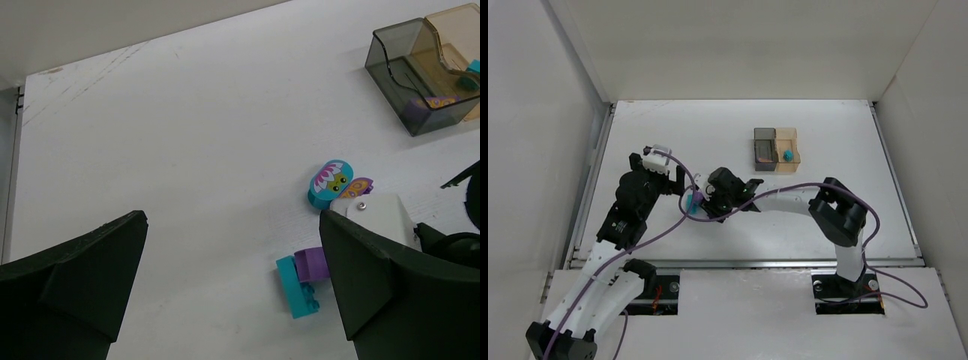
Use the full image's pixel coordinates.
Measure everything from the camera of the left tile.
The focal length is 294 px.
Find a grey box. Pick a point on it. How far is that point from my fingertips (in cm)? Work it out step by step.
Where the fingertips would meet: pixel (230, 216), depth ≈ 14.9 cm
Grey box: pixel (409, 57), depth ≈ 47.7 cm
Forward = object depth - fingertip depth = 47.7 - 14.9 = 32.8 cm
Right of the fingertips ≈ 28.0 cm
Down from the fingertips ≈ -22.6 cm
Distance = √(forward² + right² + down²) = √(32.8² + 28.0² + (-22.6)²) = 48.7 cm
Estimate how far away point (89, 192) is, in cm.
42.9
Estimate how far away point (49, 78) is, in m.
0.549
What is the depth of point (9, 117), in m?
0.526
